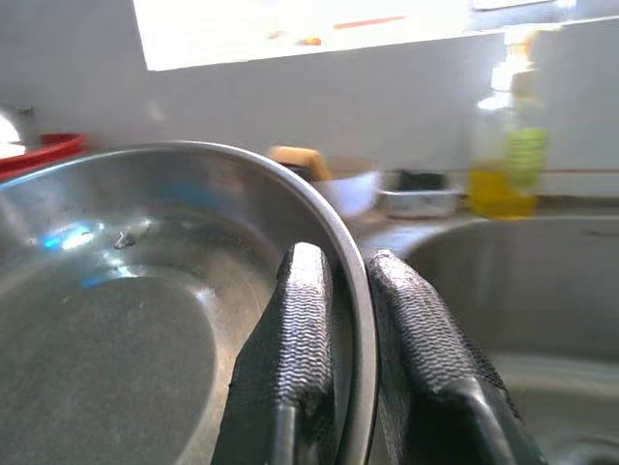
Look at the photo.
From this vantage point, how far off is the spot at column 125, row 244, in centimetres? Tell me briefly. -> Somewhere near 17.5 centimeters.
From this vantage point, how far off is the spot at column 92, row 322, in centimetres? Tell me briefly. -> Somewhere near 15.7 centimeters.
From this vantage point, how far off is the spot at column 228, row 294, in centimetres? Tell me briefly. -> Somewhere near 15.2 centimeters.
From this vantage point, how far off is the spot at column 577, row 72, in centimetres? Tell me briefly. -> Somewhere near 40.8 centimeters.
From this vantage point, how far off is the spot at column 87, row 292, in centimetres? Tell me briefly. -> Somewhere near 16.8 centimeters.
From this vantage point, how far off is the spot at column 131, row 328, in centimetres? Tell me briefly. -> Somewhere near 15.2 centimeters.
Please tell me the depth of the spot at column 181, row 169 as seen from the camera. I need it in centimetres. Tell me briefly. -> That's 15.9 centimeters.
